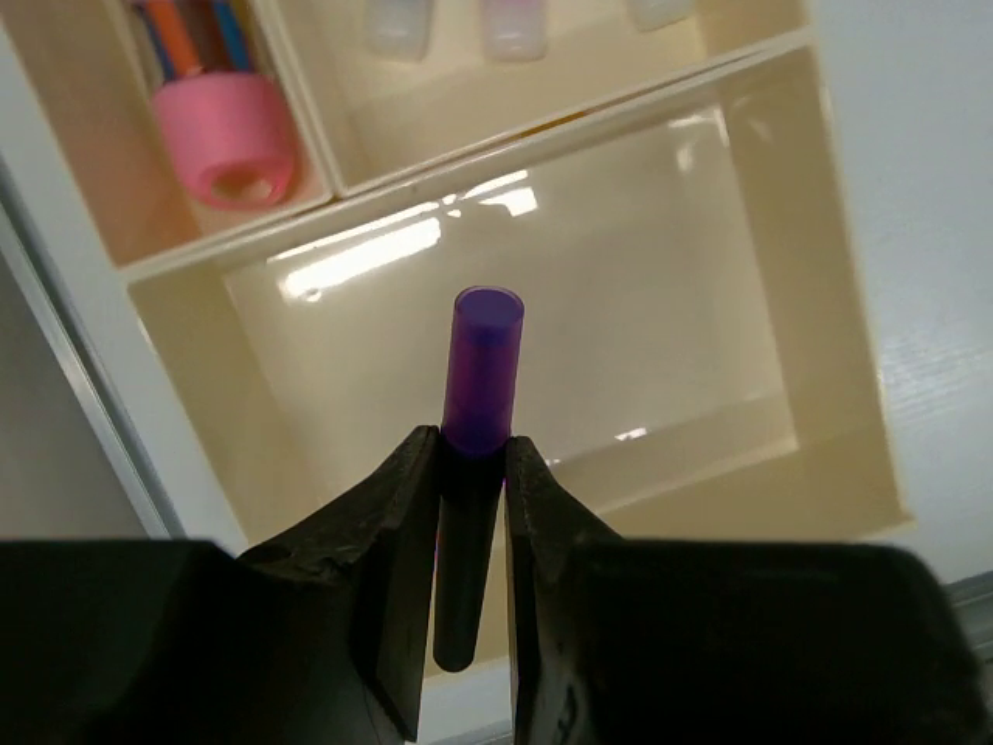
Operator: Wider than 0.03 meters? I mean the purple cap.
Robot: No
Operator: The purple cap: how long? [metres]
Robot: 0.038 meters
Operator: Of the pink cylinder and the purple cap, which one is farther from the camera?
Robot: The pink cylinder
